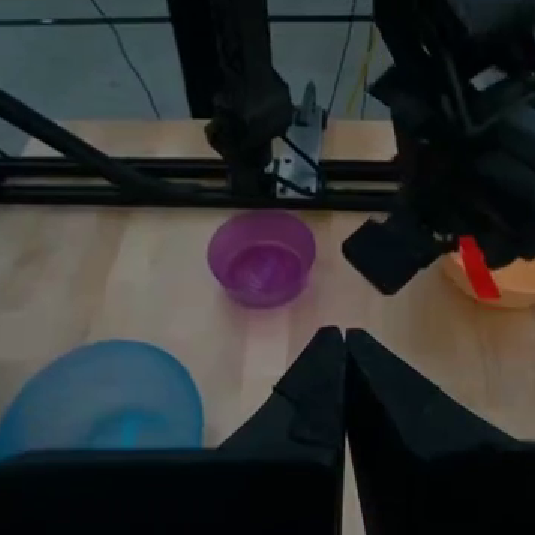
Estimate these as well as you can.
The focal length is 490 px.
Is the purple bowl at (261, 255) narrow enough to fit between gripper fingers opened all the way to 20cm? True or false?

True

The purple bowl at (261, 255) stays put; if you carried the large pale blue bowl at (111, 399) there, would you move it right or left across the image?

Right

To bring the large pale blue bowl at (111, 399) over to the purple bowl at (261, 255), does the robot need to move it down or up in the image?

Up

